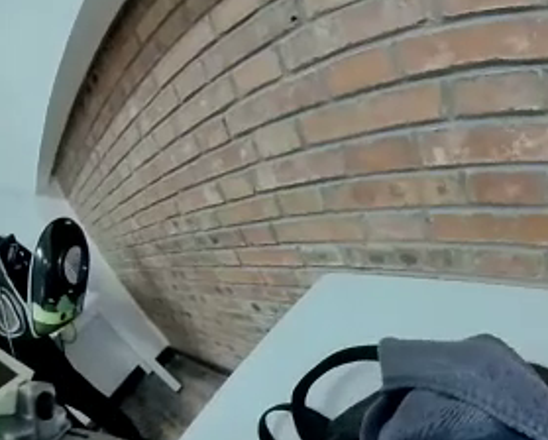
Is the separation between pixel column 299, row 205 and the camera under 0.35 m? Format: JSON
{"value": false}
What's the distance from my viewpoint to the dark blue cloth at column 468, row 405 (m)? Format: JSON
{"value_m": 0.070}
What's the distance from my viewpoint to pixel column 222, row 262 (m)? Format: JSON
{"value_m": 0.940}
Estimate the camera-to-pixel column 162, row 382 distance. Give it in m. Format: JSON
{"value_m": 2.012}
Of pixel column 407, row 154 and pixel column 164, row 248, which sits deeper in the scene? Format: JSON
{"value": "pixel column 164, row 248"}
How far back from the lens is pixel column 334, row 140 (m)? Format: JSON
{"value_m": 0.488}
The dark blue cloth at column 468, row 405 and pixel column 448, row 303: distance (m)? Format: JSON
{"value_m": 0.367}
